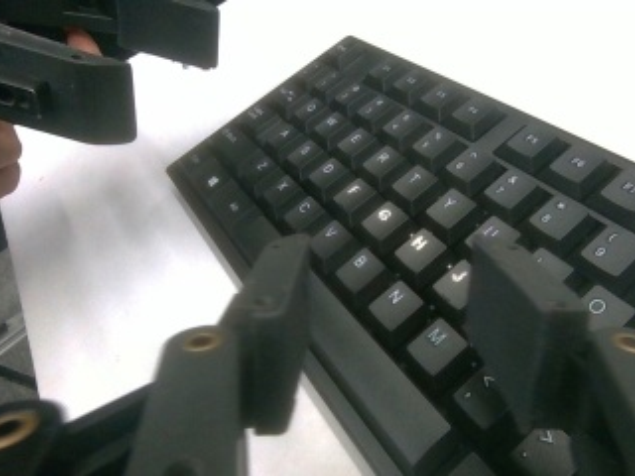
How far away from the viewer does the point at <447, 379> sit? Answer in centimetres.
I'd estimate 11.7 centimetres.
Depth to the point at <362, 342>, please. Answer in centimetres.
It's 13.3 centimetres away.
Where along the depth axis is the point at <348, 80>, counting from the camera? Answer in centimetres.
The camera is 21.5 centimetres from the point at <348, 80>.
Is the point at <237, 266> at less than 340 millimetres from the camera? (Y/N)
Y
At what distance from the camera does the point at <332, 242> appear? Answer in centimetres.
I'd estimate 15.8 centimetres.
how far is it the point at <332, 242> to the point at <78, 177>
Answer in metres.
They're about 0.200 metres apart.
